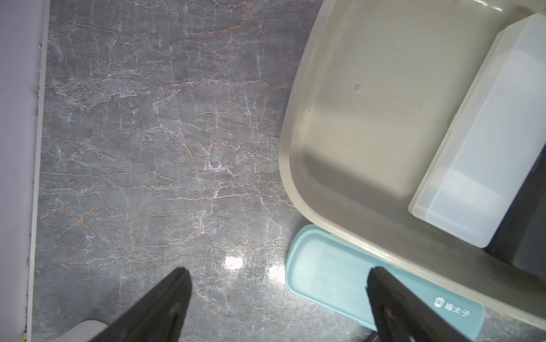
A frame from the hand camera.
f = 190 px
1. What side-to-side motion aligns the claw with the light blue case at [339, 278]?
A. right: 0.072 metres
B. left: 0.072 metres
A
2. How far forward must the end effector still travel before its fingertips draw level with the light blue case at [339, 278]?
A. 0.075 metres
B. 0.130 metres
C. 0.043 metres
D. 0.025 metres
A
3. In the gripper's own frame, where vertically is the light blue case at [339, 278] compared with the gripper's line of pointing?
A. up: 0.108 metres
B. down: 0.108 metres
B
